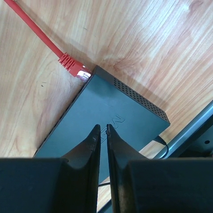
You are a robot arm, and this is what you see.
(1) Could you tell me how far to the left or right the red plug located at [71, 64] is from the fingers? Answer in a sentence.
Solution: The left/right gap between the gripper fingers and the red plug located at [71, 64] measures 3.1 centimetres to the left.
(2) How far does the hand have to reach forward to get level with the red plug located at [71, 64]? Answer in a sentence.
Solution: The approach depth from the fingertips to the red plug located at [71, 64] is about 5.6 centimetres.
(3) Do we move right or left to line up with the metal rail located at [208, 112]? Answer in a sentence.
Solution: Compared with the jaws, the metal rail located at [208, 112] is off to the right.
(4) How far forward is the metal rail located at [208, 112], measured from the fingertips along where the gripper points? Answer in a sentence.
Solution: The along-axis distance from the fingertips to the metal rail located at [208, 112] works out to 4.4 centimetres.
